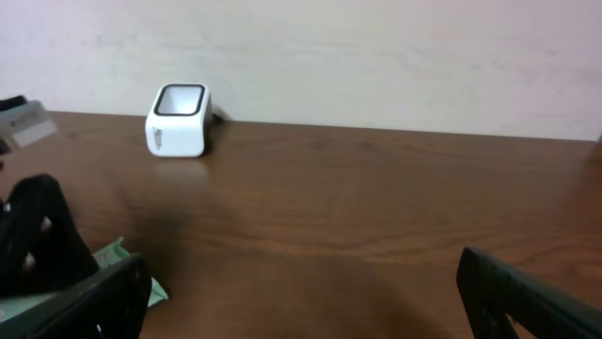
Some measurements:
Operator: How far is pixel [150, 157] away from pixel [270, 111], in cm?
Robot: I'd say 23.4 cm.
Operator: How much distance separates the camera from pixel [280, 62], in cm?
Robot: Close to 54.6 cm.
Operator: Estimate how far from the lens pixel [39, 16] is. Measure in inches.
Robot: 21.3 in, roughly.
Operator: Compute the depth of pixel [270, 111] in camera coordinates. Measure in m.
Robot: Looks like 0.596 m.
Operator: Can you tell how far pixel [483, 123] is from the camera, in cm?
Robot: Its depth is about 57.2 cm.
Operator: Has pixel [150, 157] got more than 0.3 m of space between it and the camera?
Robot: yes
